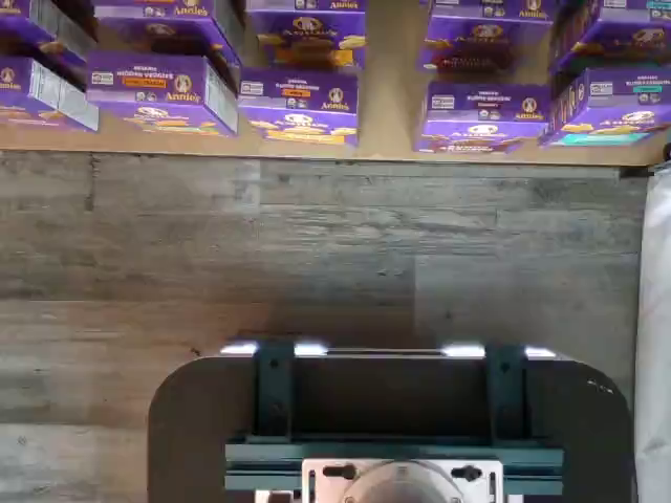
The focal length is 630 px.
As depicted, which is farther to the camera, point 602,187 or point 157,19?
point 602,187

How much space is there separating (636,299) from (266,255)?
1.943ft

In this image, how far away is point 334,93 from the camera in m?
0.74

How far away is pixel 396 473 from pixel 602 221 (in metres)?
0.60

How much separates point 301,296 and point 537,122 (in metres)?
0.47

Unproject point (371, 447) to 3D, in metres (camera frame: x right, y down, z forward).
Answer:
(0.026, 0.180, 0.615)

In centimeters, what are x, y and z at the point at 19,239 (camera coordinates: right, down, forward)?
(-53.7, -3.9, 105.1)

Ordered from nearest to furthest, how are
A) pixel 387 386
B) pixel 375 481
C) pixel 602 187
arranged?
pixel 375 481, pixel 387 386, pixel 602 187

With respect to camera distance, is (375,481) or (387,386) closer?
(375,481)

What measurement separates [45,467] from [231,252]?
0.47 meters

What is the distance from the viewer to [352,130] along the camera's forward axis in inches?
32.69

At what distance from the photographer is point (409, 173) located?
101.7cm

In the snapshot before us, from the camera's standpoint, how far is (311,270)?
102.7 centimetres

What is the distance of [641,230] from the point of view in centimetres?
100.3

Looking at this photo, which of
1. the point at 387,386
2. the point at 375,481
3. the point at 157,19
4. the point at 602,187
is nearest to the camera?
the point at 375,481

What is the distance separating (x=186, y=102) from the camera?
749 mm

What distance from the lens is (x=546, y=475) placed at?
614 mm

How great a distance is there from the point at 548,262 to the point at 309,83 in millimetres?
500

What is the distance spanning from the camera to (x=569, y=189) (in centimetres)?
100.7

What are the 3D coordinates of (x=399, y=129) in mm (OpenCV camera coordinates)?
(83, -199, 941)

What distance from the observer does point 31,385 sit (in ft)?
3.44

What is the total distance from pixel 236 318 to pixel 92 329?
238 mm

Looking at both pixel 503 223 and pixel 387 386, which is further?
pixel 503 223
